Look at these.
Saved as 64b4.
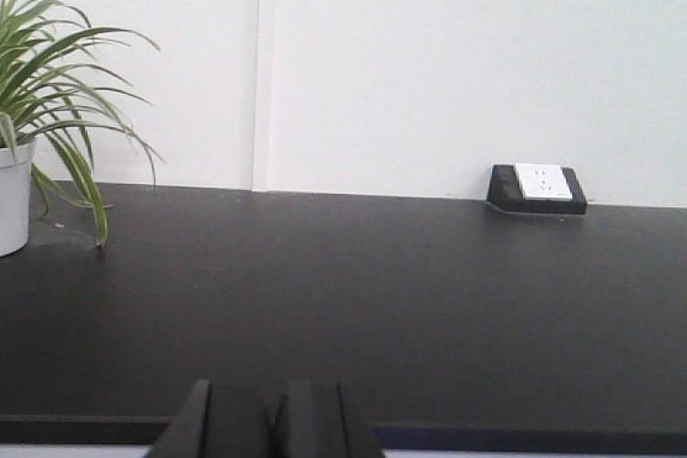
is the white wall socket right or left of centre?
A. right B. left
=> A
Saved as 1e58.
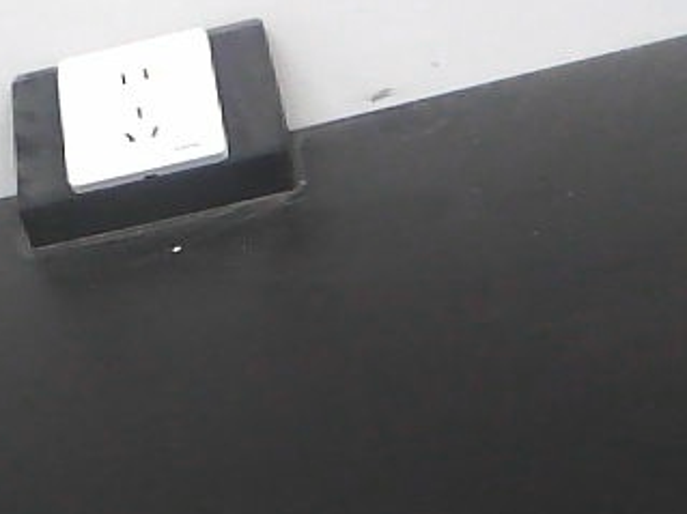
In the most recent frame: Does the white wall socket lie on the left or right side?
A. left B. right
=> A
